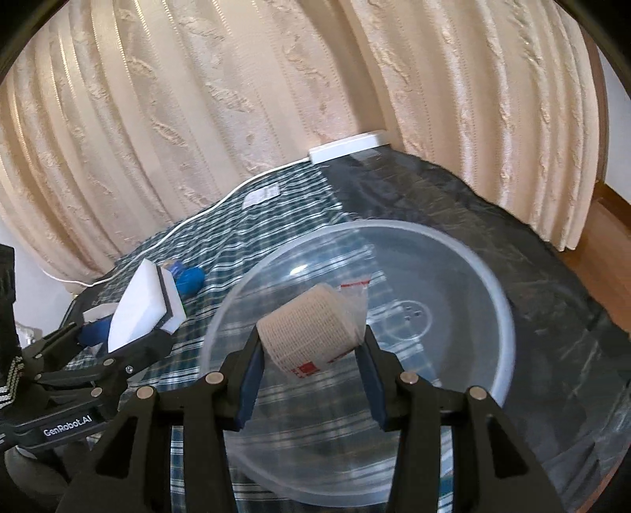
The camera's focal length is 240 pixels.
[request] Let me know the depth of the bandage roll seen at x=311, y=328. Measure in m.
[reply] 0.100 m
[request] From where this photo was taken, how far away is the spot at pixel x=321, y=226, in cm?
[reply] 30.7 cm
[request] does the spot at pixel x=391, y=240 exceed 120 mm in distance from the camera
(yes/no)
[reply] Yes
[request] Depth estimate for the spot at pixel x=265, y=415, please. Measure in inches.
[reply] 6.1 in
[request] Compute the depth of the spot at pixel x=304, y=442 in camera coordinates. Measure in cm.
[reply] 13.1 cm
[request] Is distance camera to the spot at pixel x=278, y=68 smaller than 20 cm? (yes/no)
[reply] No
